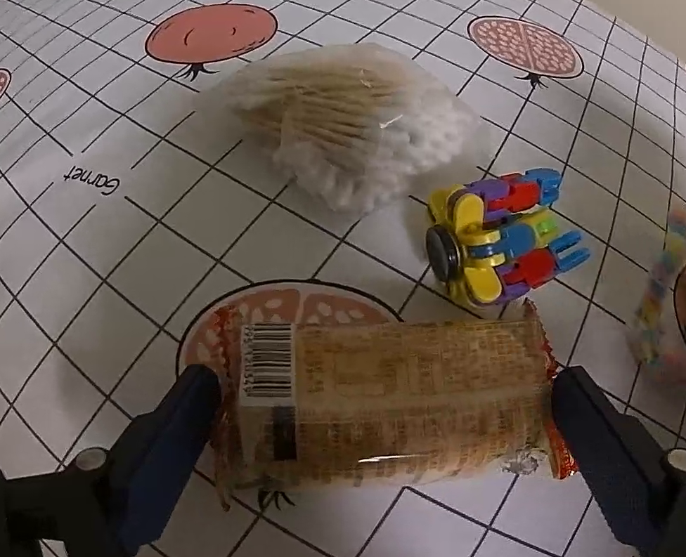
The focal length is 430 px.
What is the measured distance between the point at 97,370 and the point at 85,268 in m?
0.038

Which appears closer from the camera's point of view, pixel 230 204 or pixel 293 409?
pixel 293 409

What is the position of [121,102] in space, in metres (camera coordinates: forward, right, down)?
(0.172, -0.106, -0.080)

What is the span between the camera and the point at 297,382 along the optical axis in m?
0.098

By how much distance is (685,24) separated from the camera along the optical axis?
0.699 feet

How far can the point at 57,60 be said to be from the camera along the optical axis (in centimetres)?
18.8

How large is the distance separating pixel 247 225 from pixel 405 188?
0.059 m

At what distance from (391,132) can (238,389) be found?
9.0cm

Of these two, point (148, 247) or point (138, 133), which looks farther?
point (138, 133)

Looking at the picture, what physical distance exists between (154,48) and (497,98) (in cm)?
17.9

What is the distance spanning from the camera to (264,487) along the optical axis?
0.100 metres

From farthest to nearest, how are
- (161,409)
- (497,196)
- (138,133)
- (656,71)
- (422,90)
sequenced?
(656,71) → (138,133) → (422,90) → (497,196) → (161,409)

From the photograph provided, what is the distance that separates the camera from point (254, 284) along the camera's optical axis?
0.454ft

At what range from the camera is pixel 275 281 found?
0.457 feet

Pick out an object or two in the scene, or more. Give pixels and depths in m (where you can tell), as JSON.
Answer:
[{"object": "cracker packet", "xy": [391, 414], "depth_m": 0.098}, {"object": "pastel ring", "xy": [663, 302]}, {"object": "colourful link toy", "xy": [500, 235], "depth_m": 0.111}, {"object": "pomegranate-print tablecloth", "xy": [33, 204], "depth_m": 0.147}]

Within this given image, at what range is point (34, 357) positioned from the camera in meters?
0.122

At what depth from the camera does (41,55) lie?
0.625 feet

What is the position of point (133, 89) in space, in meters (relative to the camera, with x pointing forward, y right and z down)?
(0.176, -0.103, -0.088)
